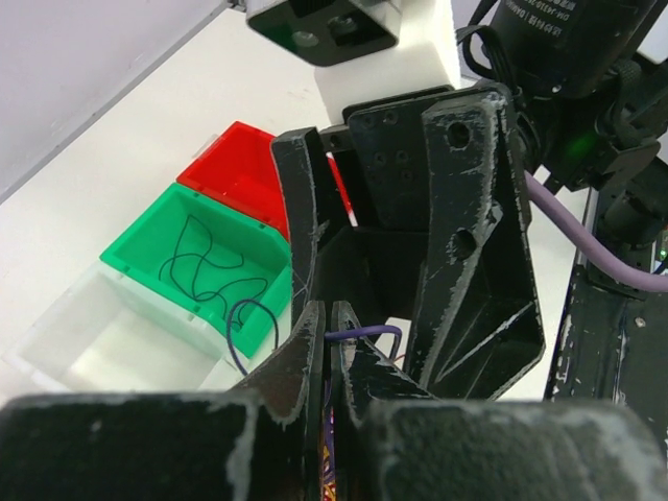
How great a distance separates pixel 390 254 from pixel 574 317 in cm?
42.0

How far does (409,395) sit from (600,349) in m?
0.516

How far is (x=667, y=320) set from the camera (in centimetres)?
51.3

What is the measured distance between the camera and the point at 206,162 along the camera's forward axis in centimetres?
54.1

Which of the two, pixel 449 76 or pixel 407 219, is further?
pixel 407 219

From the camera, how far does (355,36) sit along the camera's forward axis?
150 mm

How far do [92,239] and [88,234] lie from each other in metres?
0.011

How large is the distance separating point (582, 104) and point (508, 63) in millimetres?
63

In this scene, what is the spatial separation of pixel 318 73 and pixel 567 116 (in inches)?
5.74

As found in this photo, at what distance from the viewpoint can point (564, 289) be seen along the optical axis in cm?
53.9

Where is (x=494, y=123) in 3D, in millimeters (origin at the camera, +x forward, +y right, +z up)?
(129, 46, 36)

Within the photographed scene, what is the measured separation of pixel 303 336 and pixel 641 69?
0.783 ft

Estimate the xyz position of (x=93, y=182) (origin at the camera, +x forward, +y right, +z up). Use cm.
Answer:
(61.4, -32.9, 9.4)

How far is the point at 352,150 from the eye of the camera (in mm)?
182

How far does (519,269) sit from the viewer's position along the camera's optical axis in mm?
157

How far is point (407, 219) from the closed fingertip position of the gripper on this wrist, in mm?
55

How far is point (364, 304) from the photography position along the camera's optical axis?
20.0 cm

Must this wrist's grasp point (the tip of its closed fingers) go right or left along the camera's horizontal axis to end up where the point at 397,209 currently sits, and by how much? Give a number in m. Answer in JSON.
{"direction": "right", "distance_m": 0.027}

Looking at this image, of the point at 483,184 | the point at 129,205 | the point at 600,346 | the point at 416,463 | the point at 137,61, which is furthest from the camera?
the point at 137,61

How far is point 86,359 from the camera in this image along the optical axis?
47.6 centimetres

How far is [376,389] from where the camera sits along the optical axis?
7.7 centimetres

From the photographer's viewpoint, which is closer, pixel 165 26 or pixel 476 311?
pixel 476 311

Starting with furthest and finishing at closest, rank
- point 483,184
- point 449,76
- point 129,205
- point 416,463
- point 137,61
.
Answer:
1. point 137,61
2. point 129,205
3. point 449,76
4. point 483,184
5. point 416,463

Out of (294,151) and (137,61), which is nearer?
(294,151)

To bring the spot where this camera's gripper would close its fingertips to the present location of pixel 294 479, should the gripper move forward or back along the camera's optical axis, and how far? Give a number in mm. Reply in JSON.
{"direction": "back", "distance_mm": 95}

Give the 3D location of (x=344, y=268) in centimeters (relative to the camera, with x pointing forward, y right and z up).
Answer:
(18.9, 0.5, -0.8)

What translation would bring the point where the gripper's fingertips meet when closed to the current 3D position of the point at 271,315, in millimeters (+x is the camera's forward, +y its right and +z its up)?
(323, -63, -49)
